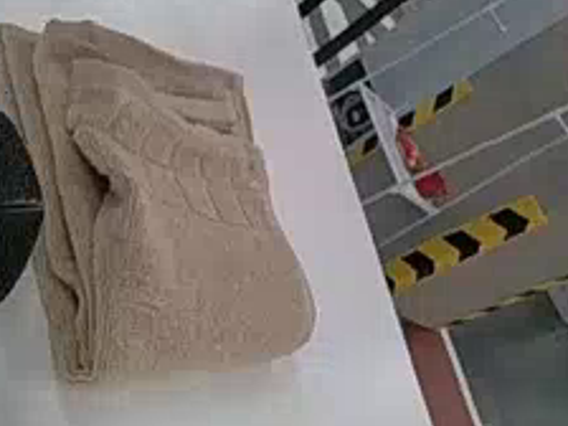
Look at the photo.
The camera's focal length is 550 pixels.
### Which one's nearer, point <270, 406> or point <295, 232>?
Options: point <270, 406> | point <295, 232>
point <270, 406>

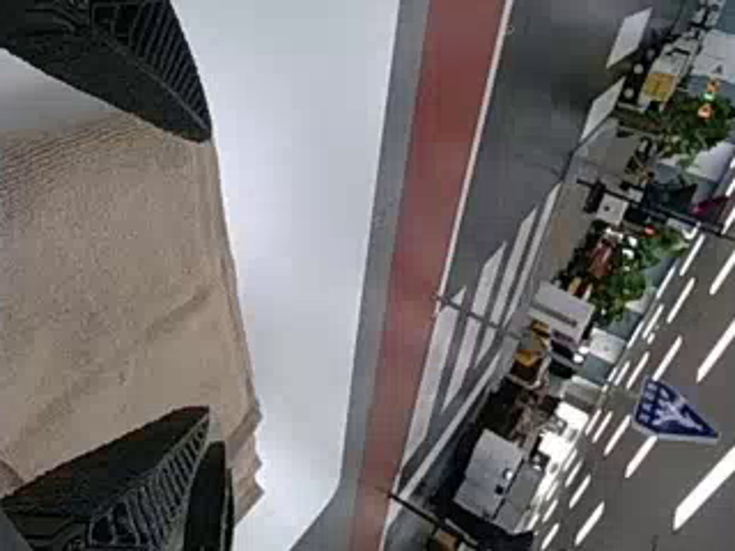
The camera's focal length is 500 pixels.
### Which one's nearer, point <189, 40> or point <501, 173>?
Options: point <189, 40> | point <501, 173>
point <189, 40>

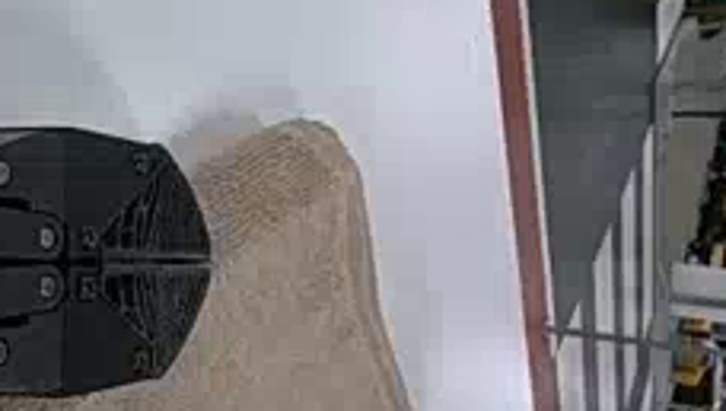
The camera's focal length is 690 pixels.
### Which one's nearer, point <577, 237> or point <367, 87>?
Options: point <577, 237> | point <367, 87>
point <367, 87>

